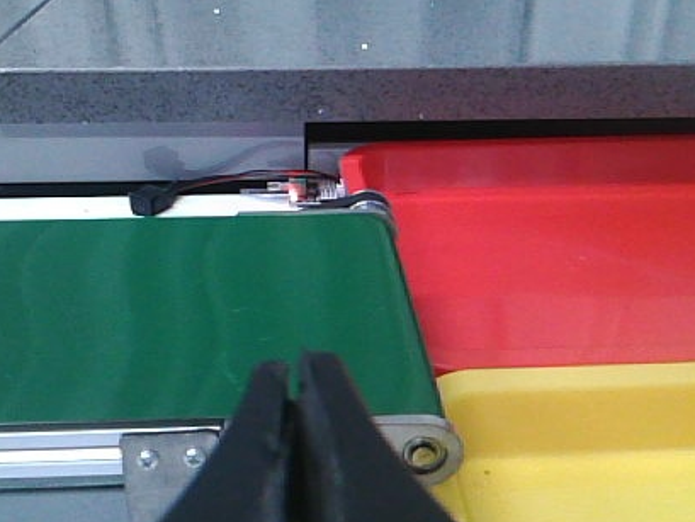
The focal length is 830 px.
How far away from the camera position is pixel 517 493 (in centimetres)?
35.5

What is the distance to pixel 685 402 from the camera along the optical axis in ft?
1.224

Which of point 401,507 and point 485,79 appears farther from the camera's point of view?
point 485,79

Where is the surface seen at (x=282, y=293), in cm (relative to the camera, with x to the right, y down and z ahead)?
(-2.7, 1.4, 35.5)

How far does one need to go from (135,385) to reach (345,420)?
0.221 metres

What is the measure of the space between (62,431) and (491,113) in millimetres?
377

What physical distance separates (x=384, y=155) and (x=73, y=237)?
0.834 ft

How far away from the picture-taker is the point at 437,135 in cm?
59.2

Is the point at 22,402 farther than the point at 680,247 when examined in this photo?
No

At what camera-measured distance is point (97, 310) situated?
340 mm

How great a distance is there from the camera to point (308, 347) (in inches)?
12.72

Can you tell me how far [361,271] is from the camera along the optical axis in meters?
0.371

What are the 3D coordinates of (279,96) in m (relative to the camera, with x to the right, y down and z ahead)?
(-0.045, -0.110, 0.549)

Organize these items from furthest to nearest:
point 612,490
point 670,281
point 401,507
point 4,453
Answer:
point 670,281 → point 612,490 → point 4,453 → point 401,507

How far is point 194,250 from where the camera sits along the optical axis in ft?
1.260

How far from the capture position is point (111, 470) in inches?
11.35

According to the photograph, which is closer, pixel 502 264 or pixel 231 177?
pixel 502 264

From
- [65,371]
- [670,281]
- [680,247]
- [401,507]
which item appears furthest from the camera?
[680,247]

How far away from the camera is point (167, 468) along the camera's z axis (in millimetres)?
288

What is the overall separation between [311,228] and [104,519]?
16.3 cm

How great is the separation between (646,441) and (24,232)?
29.6cm

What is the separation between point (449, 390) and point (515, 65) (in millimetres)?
271

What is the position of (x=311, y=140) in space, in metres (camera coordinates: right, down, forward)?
(-0.025, -0.085, 0.586)
